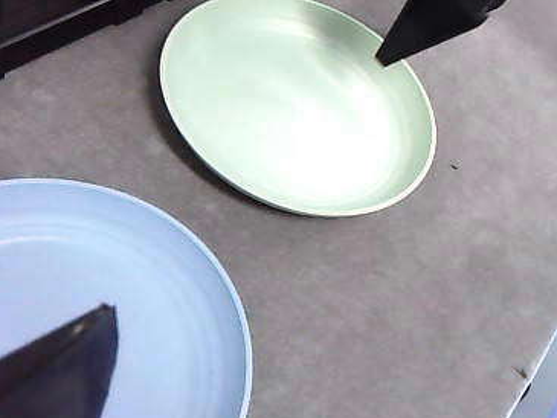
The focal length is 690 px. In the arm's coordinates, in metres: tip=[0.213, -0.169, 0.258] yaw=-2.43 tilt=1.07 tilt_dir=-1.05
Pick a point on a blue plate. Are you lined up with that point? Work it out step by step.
Blue plate: pixel (37, 322)
Where the gripper would land if lowered vertically: below the image
Offset right in the image ≈ -0.087 m
Offset up in the image ≈ 0.104 m
Image right, in the arm's axes = (cos(yaw), sin(yaw)) = (cos(-2.43), sin(-2.43)) = (-0.757, -0.653)
Image up, in the arm's axes = (-sin(yaw), cos(yaw)) = (0.653, -0.757)
Move = offset right * image right + offset up * image up = -0.087 * (-0.757, -0.653) + 0.104 * (0.653, -0.757) = (0.134, -0.022) m
Goal = tip + move = (0.213, -0.169) + (0.134, -0.022) = (0.347, -0.191) m
Distance to move = sqrt(0.134^2 + (-0.022)^2) = 0.136 m
Lined up (within 0.02 m)? 0.136 >= 0.02, so no
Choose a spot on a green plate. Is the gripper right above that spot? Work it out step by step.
Green plate: pixel (296, 98)
Where the gripper would land if lowered vertically: below the image
Offset right in the image ≈ 0.037 m
Offset up in the image ≈ 0.305 m
Image right, in the arm's axes = (cos(yaw), sin(yaw)) = (cos(-2.43), sin(-2.43)) = (-0.757, -0.653)
Image up, in the arm's axes = (-sin(yaw), cos(yaw)) = (0.653, -0.757)
Move = offset right * image right + offset up * image up = 0.037 * (-0.757, -0.653) + 0.305 * (0.653, -0.757) = (0.171, -0.255) m
Goal = tip + move = (0.213, -0.169) + (0.171, -0.255) = (0.384, -0.424) m
Distance to move = sqrt(0.171^2 + (-0.255)^2) = 0.307 m
Lined up (within 0.02 m)? 0.307 >= 0.02, so no
